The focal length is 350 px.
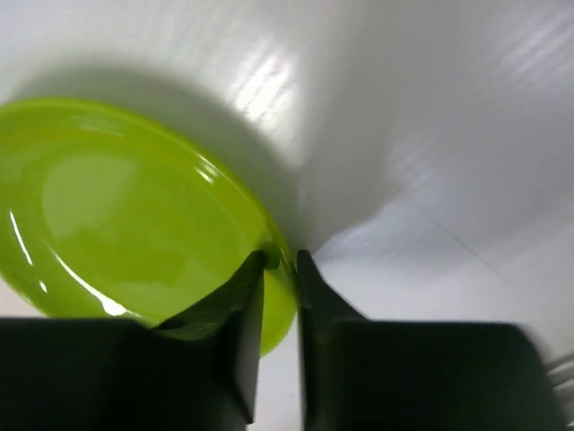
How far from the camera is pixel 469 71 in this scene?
97 millimetres

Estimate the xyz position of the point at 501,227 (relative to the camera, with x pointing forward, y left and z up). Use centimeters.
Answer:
(12.4, -7.4, -0.5)

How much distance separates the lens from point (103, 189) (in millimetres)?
141

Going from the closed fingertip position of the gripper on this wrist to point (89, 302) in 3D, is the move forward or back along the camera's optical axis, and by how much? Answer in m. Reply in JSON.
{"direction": "forward", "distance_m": 0.030}

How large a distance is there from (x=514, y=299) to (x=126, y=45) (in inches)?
6.74

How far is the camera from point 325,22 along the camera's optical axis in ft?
0.316

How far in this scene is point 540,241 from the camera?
0.410 ft

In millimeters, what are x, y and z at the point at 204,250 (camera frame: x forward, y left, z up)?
(151, 39, -16)

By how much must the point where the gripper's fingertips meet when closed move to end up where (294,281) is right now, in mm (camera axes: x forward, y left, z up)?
(1, -6, -10)

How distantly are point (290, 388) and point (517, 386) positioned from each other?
20.9 cm

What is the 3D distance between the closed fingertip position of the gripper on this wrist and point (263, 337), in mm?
49

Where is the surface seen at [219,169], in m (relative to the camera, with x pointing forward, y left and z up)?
(0.125, 0.027, 0.015)

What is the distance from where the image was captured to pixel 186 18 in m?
0.102

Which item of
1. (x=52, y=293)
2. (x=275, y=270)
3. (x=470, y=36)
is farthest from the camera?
(x=52, y=293)

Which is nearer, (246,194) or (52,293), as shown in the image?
(246,194)

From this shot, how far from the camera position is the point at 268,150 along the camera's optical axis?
0.401ft

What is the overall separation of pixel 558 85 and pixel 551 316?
9.9cm

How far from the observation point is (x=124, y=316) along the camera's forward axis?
182 millimetres

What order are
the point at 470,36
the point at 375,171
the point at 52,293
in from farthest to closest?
the point at 52,293 → the point at 375,171 → the point at 470,36

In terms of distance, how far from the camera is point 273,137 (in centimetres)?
11.9

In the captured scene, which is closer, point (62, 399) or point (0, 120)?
point (62, 399)

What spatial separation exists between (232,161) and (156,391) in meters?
0.095

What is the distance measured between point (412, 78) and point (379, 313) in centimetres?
10.4

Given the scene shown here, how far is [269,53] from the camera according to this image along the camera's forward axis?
0.339ft

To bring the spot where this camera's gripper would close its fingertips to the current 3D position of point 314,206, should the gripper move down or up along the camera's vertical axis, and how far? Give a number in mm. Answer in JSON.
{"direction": "up", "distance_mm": 21}

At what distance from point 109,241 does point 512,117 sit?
0.162 m

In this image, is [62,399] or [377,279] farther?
[377,279]
